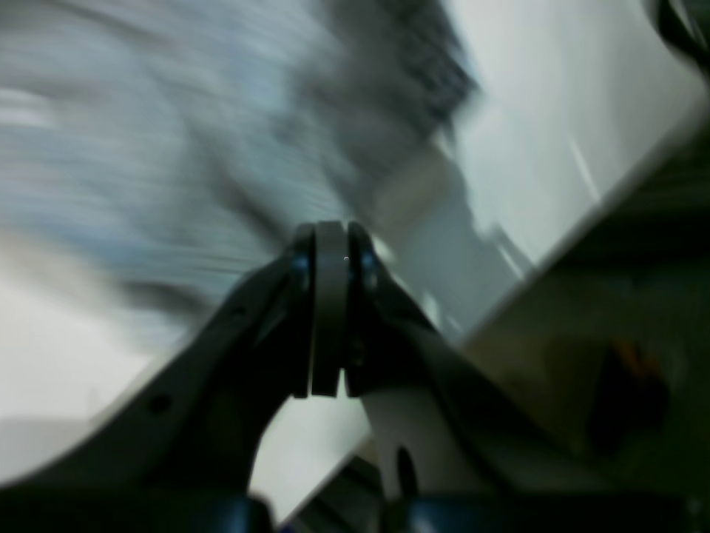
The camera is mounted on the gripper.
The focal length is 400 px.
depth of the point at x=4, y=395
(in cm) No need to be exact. about 14cm
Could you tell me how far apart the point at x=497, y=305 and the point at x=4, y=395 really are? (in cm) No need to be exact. about 25cm
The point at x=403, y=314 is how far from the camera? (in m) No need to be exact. about 0.09m
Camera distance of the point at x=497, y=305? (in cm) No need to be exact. about 25cm
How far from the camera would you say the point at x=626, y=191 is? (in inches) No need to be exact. about 13in
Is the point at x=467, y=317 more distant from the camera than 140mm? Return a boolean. true
